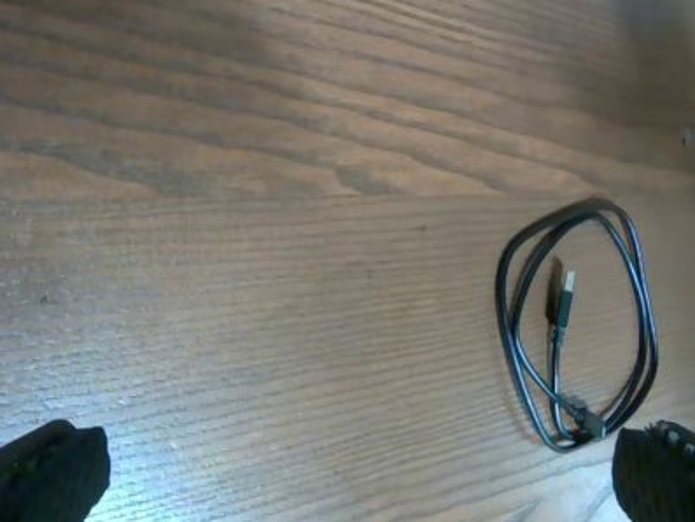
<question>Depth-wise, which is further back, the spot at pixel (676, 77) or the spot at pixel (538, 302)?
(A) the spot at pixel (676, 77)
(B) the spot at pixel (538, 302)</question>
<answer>A</answer>
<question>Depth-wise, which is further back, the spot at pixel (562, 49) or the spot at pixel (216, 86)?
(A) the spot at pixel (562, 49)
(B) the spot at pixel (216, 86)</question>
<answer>A</answer>
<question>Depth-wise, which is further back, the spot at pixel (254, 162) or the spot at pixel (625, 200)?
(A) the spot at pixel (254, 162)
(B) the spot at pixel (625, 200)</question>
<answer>B</answer>
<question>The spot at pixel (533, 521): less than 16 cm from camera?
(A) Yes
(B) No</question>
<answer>B</answer>
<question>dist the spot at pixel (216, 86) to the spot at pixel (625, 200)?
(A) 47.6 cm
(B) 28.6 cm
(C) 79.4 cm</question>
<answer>B</answer>
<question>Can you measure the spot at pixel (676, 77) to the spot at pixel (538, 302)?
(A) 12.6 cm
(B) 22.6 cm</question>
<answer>B</answer>
